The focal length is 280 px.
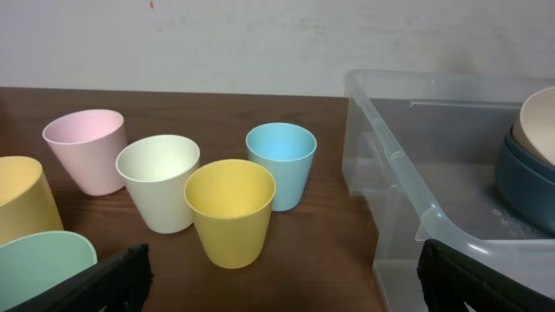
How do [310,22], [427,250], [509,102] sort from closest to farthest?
1. [427,250]
2. [509,102]
3. [310,22]

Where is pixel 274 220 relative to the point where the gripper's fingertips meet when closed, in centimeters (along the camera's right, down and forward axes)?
(-0.5, 3.9, 22.7)

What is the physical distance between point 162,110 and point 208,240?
0.364 metres

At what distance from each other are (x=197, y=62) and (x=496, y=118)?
0.512 meters

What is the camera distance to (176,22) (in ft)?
1.700

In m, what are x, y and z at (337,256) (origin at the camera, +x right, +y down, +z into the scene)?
(0.059, 0.102, 0.286)

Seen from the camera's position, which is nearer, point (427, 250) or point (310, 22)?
point (427, 250)

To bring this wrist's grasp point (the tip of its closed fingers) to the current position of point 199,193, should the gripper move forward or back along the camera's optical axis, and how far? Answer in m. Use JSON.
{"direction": "forward", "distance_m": 0.159}

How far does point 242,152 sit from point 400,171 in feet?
0.916

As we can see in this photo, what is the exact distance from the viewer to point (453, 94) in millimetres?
355

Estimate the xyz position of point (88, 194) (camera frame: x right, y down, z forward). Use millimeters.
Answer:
(-233, 46, 339)

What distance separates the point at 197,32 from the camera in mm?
529

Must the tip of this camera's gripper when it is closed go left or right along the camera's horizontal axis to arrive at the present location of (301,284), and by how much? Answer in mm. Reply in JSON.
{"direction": "right", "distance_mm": 21}

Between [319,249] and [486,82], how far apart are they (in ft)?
0.962

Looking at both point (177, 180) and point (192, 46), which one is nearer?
point (177, 180)

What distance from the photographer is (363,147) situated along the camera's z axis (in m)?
0.299

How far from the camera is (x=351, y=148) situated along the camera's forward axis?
0.350m

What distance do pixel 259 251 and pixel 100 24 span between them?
51.9 centimetres

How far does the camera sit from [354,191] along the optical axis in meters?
0.363

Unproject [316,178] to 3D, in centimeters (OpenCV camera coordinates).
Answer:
(5.1, 3.0, 38.6)

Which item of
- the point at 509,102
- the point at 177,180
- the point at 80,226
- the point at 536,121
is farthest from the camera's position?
the point at 509,102

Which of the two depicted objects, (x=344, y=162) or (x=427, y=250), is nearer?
(x=427, y=250)

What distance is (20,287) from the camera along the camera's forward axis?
0.647 ft

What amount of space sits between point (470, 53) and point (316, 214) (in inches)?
19.75

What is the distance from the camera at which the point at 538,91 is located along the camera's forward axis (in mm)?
333

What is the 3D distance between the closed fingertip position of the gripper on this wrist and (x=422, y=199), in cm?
10.8

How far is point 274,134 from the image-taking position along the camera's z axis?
337mm
